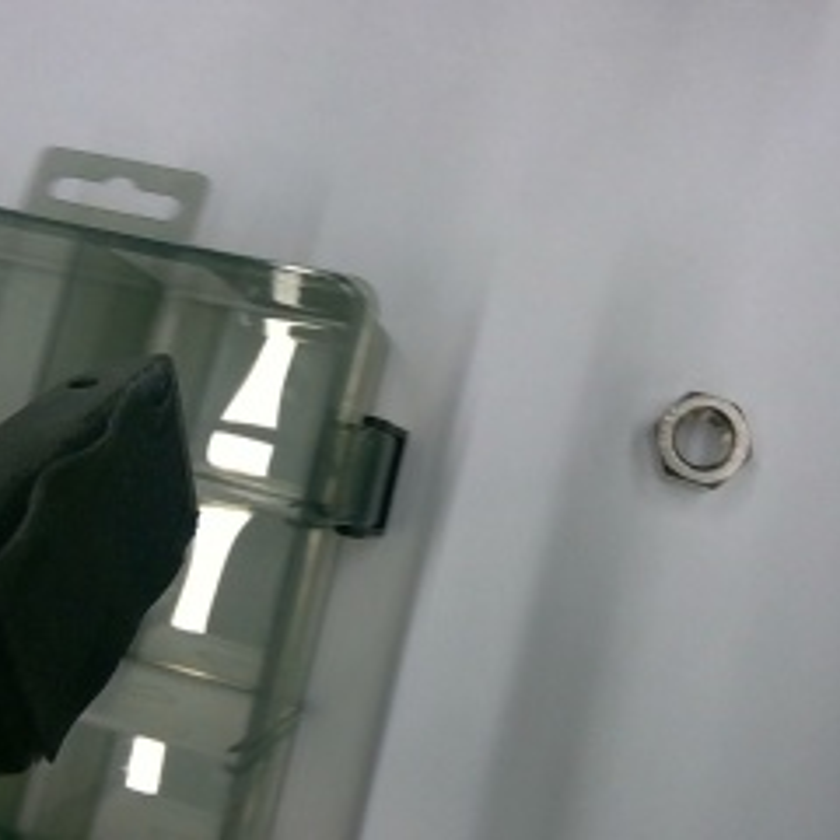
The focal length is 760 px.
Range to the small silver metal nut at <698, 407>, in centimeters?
Around 17.9 cm.
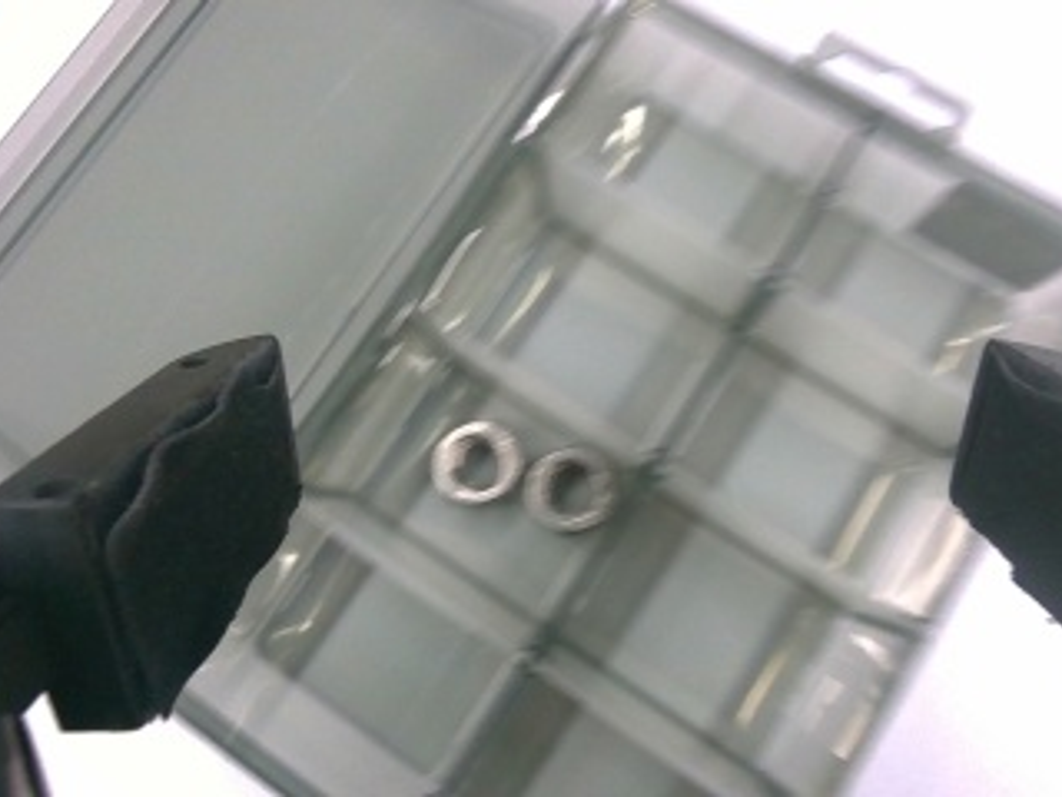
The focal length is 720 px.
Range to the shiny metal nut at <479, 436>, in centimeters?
Around 18.9 cm.
